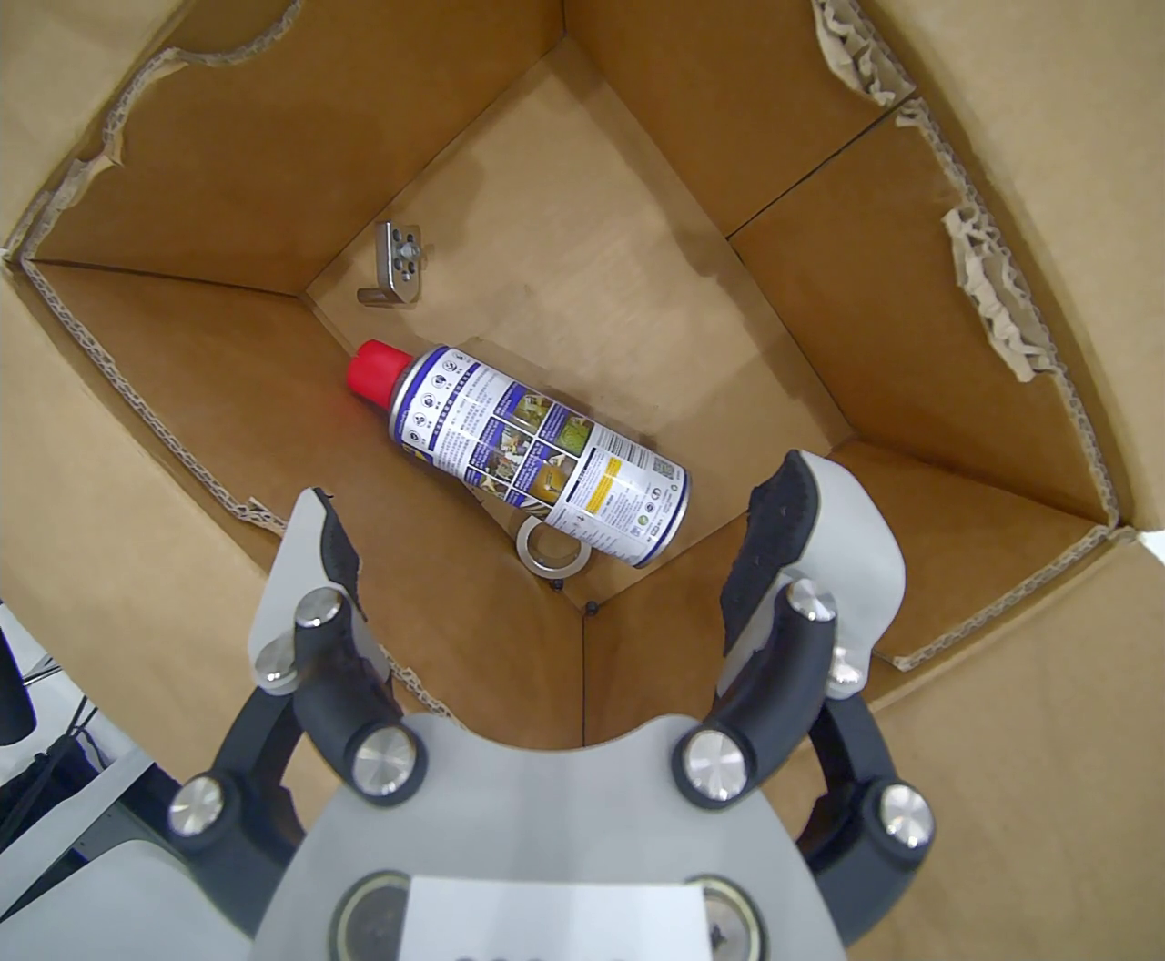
A grasp on the spray can requires a jaw opening of about 5.8 cm.
The scene depth at the spray can is 21.7 cm.
In this image, the depth of the small metal bracket is roughly 24.0 cm.
The maximum extent of the spray can is roughly 19.3 cm.
